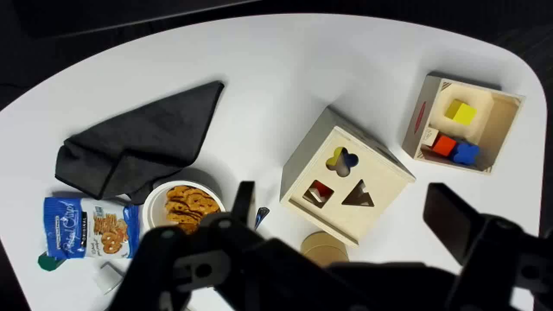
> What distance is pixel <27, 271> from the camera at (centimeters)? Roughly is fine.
71cm
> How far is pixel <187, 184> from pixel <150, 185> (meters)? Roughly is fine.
0.08m
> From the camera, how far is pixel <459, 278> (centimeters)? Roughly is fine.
8cm
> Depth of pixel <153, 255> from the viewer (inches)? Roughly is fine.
4in
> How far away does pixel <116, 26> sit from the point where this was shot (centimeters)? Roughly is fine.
49cm
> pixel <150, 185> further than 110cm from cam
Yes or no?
no
